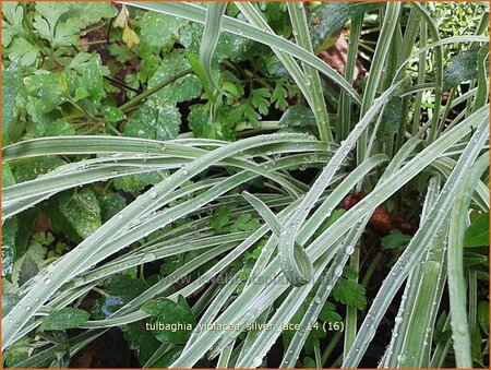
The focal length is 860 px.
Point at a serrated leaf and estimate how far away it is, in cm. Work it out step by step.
Location: (170, 318)
Opposite edges: (148, 301), (189, 336)
Size in pixels = sqrt((189 - 148)**2 + (336 - 301)**2) = 54 px
Physical size ~ 2.5 cm
Depth = focal length * physical size / size in pixels = 860 * 2.5 / 54 = 39.8 cm
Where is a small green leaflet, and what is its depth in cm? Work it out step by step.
Location: (154, 122)
Opposite edges: (124, 127), (180, 118)
Size in pixels = sqrt((180 - 124)**2 + (127 - 118)**2) = 57 px
Physical size ~ 3.1 cm
Depth = focal length * physical size / size in pixels = 860 * 3.1 / 57 = 46.8 cm
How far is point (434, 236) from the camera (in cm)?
39.3
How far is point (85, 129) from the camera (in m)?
0.50
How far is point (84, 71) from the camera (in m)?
0.47
